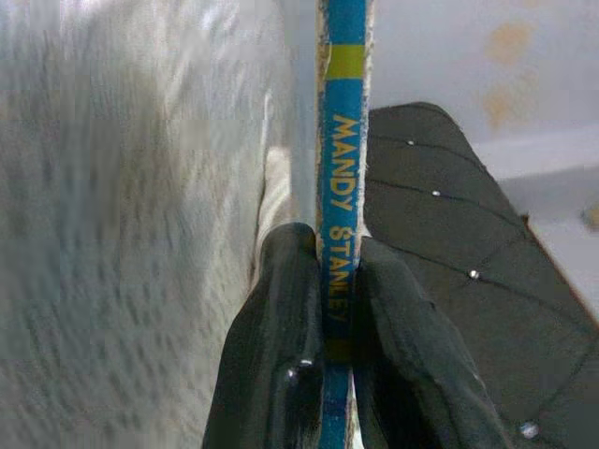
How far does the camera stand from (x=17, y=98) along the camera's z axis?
0.117m

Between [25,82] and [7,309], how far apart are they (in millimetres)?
71

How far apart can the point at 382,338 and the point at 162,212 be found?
163 mm

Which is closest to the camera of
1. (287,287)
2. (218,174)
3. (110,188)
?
(287,287)

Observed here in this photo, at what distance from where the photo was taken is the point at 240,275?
32.2cm

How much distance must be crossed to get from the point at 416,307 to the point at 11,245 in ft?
0.367

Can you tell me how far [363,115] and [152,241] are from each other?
0.146m

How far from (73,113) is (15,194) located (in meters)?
0.043

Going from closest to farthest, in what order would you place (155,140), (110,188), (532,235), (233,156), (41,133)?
(41,133), (110,188), (155,140), (233,156), (532,235)

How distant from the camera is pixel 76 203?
0.441 feet

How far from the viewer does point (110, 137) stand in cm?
16.0

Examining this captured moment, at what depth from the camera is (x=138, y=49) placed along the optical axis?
195 millimetres

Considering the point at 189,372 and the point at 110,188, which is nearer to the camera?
the point at 110,188

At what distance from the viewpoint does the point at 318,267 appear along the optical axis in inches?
3.03

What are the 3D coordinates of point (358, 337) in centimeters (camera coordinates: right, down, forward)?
(1.1, 2.2, 7.3)

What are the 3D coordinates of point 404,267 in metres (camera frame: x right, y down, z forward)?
(0.020, 0.009, 0.076)

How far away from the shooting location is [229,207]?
318mm

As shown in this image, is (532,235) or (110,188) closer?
(110,188)

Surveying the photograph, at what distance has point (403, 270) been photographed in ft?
0.245

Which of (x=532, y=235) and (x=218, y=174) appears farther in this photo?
(x=532, y=235)

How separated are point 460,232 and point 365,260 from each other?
0.852 meters

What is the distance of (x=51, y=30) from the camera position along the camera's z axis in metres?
0.134

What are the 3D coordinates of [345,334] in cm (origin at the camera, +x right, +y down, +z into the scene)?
(0.9, 2.3, 7.9)
